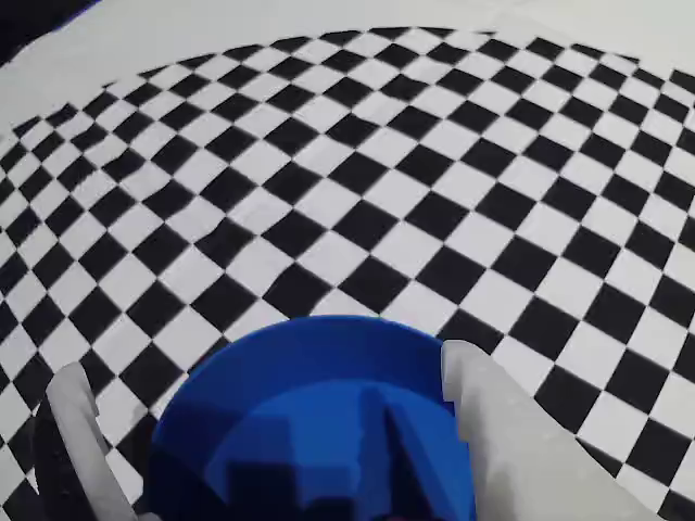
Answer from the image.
Question: Which is the more distant of point (439, 367) and point (289, 172)?
Answer: Point (289, 172).

Question: Range to point (615, 156)? Roughly is fine.
Answer: About 26cm.

Question: How much is the distance from point (268, 181) to point (439, 367)? Roughly is fine.
Answer: About 13cm.

Question: Next, the distance between point (615, 156) and point (289, 172). Roughly is fine.
Answer: About 15cm.

Question: Looking at this photo, what's the depth of point (268, 181)? Roughly is fine.
Answer: About 26cm.

Question: In this picture, how far from the camera is point (679, 25)? Roughly is fine.
Answer: About 35cm.

Question: What's the camera depth reading for point (569, 299)? Roughly is fine.
Answer: About 22cm.

